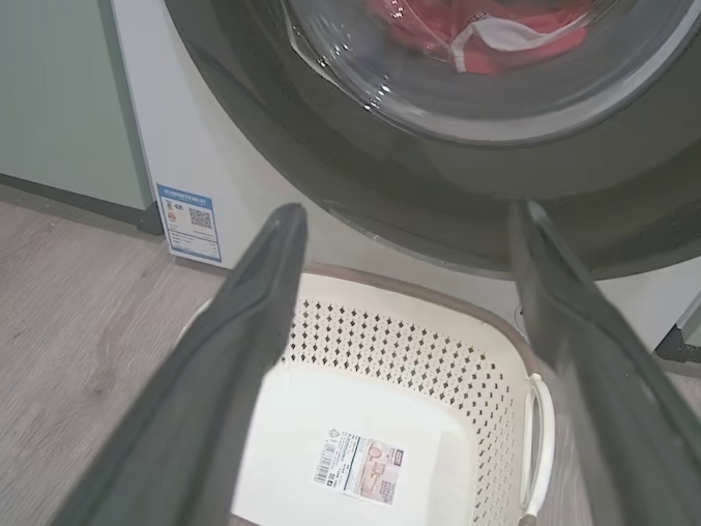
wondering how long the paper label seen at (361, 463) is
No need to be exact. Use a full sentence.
The estimated length of the paper label seen at (361, 463) is 84 millimetres.
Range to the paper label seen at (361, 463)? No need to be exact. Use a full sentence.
From the viewpoint of this photo, the paper label seen at (361, 463) is 531 millimetres away.
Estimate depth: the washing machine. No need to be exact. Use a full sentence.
The depth of the washing machine is 422 millimetres.
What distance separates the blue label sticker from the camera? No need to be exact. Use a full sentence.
From the lens, the blue label sticker is about 611 millimetres away.
